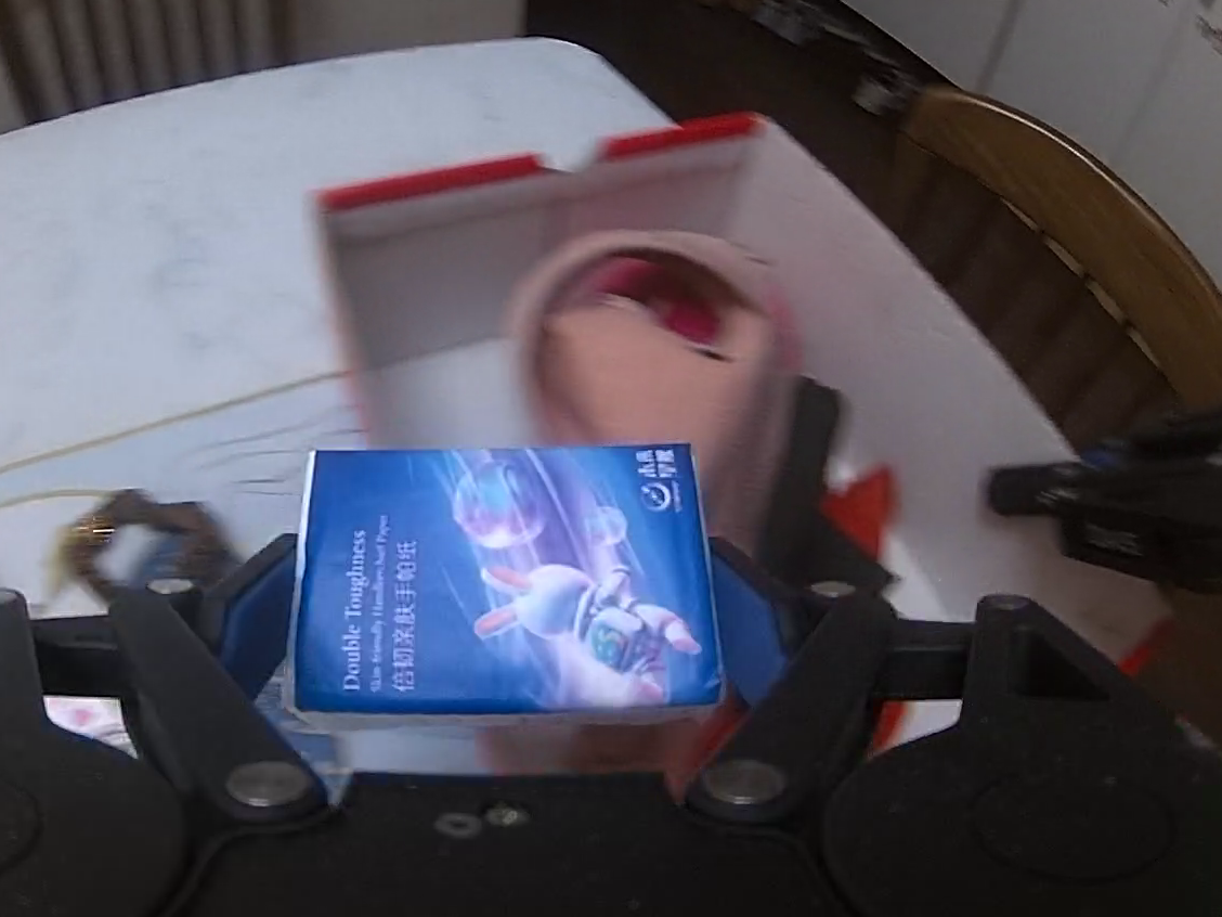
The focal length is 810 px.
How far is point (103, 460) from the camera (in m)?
0.336
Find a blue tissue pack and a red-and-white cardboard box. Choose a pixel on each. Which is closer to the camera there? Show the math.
Blue tissue pack: at (463, 583), depth ≈ 12.9 cm
Red-and-white cardboard box: at (427, 256), depth ≈ 33.3 cm
Compare the depths: 12.9 < 33.3
Closer to the camera: blue tissue pack
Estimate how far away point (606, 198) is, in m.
0.351
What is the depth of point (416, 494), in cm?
13.8
